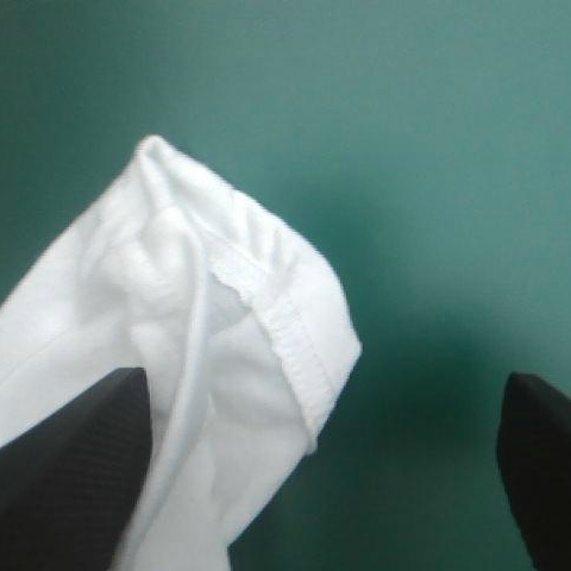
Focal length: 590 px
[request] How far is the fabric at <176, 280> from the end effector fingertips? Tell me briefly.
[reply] The fabric at <176, 280> lies roughly 4.5 cm from the fingertips.
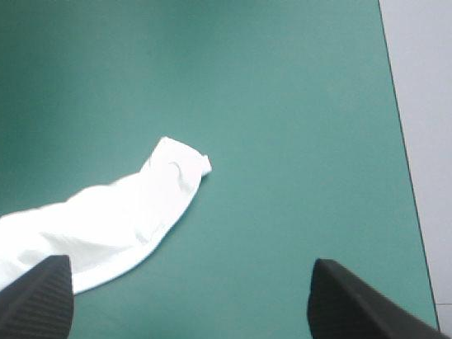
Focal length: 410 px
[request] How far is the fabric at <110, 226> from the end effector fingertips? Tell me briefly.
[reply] The fabric at <110, 226> lies roughly 29.8 cm from the fingertips.
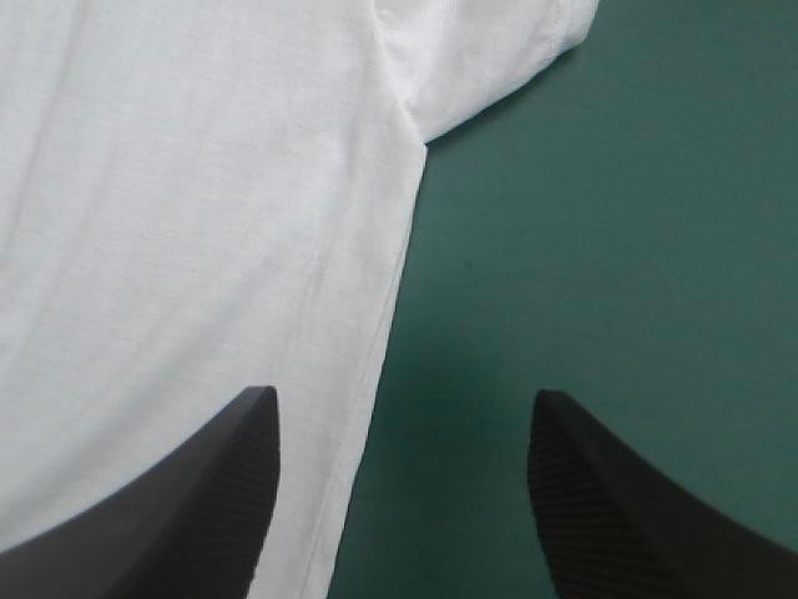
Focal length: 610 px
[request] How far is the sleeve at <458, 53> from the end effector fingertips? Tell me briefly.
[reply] The sleeve at <458, 53> lies roughly 17.9 cm from the fingertips.
